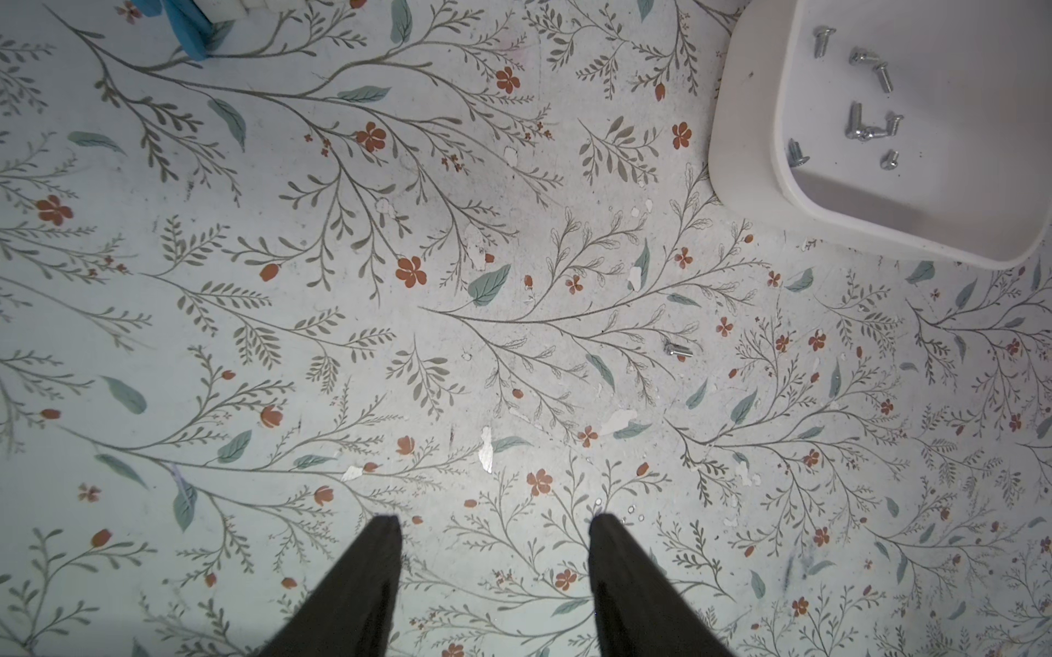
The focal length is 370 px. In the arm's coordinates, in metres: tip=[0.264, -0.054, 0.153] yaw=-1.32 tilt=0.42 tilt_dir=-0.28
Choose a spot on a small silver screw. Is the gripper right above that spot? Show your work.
Small silver screw: at (823, 30)
Spot straight below the gripper: (451, 383)
Offset right in the image ≈ 0.263 m
Offset up in the image ≈ 0.223 m
Image right, in the arm's axes = (cos(yaw), sin(yaw)) = (cos(-1.32), sin(-1.32)) = (0.248, -0.969)
Image up, in the arm's axes = (-sin(yaw), cos(yaw)) = (0.969, 0.248)
Move = offset right * image right + offset up * image up = 0.263 * (0.248, -0.969) + 0.223 * (0.969, 0.248) = (0.281, -0.200) m
Goal = tip + move = (0.264, -0.054) + (0.281, -0.200) = (0.545, -0.254) m
Distance to move = sqrt(0.281^2 + (-0.200)^2) = 0.345 m
Lined up (within 0.02 m)? 0.345 >= 0.02, so no
